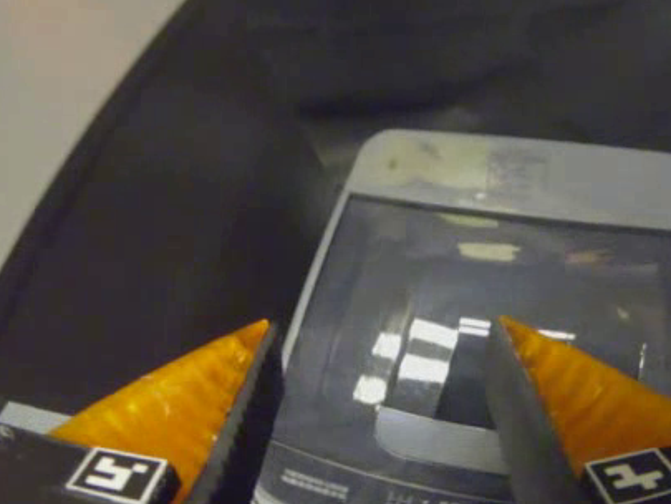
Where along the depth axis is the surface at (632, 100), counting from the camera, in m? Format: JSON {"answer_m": 0.68}
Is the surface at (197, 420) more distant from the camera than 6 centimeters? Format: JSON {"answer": true}
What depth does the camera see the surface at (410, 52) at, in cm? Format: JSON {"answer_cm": 74}
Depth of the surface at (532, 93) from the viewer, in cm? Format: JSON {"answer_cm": 79}
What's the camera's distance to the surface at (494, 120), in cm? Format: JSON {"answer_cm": 90}
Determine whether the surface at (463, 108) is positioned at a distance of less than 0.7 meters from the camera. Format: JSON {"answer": false}
